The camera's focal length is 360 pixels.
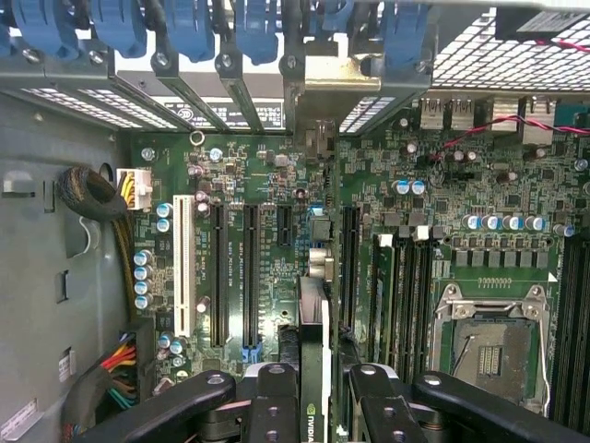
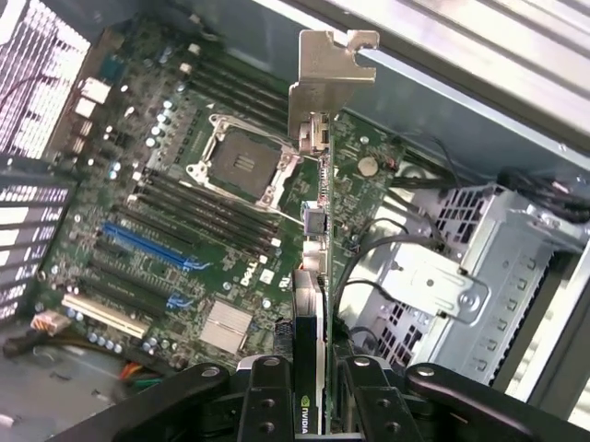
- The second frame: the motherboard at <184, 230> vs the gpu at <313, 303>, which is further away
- the motherboard
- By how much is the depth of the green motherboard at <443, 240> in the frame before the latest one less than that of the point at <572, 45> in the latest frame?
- 6.1 in
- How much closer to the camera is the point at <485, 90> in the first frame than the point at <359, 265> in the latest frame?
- 7.7 in
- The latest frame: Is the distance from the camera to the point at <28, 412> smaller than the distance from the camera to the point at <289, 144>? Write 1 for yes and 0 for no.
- 1
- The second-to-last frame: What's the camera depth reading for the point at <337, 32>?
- about 4.4 in
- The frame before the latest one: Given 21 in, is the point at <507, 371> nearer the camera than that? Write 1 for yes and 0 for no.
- 1
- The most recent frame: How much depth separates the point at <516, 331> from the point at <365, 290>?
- about 3.4 in
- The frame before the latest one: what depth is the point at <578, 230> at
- about 9.0 in
